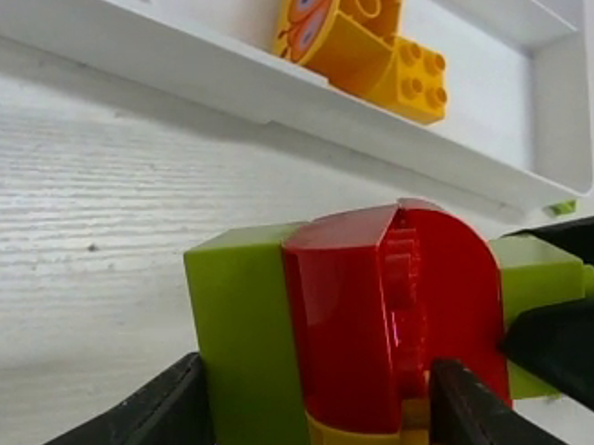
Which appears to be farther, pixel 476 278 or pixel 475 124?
pixel 475 124

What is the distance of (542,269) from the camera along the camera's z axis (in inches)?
6.07

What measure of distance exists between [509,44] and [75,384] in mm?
306

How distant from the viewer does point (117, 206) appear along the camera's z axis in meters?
0.249

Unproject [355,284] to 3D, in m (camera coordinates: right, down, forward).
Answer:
(0.010, 0.010, 0.116)

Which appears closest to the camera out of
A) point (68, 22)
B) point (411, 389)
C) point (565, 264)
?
point (411, 389)

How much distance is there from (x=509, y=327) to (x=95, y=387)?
0.138 meters

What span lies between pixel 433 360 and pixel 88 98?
16.4 cm

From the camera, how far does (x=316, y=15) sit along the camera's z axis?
10.74 inches

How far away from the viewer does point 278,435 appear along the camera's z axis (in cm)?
13.2

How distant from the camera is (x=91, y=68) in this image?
254 millimetres

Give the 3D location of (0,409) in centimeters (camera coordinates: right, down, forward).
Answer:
(-8.7, 5.5, 21.3)

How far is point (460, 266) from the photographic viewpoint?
15.3 cm

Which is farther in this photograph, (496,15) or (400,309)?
(496,15)

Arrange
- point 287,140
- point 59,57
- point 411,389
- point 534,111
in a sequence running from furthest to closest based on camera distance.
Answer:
point 534,111, point 287,140, point 59,57, point 411,389

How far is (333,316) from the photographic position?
0.389ft

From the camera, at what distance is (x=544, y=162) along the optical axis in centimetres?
40.0

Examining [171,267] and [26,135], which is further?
[171,267]

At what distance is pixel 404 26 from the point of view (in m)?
0.355

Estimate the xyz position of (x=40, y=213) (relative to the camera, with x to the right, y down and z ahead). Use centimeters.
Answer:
(-8.0, -0.2, 23.3)

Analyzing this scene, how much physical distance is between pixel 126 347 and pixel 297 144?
113mm

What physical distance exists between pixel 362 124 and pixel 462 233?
14.5cm

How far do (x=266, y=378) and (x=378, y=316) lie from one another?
0.029 metres
